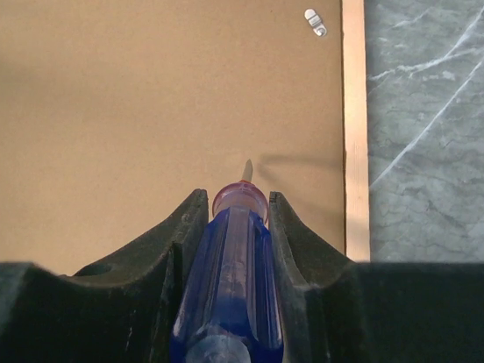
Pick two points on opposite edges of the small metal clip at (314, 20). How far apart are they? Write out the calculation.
Physical size ≈ 2.3 cm
Edge pixels: (308, 10), (324, 35)
Apparent size = √((324 − 308)² + (35 − 10)²) = 30 px
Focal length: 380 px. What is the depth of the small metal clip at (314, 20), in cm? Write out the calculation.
Depth = focal length × physical size ÷ apparent size = 380 × 2.3 ÷ 30 = 29.1 cm
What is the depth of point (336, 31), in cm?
27.9
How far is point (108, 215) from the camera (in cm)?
29.0
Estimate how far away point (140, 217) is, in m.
0.286
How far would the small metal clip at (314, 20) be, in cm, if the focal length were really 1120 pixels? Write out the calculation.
Depth = focal length × physical size ÷ apparent size = 1120 × 2.3 ÷ 30 = 85.9 cm
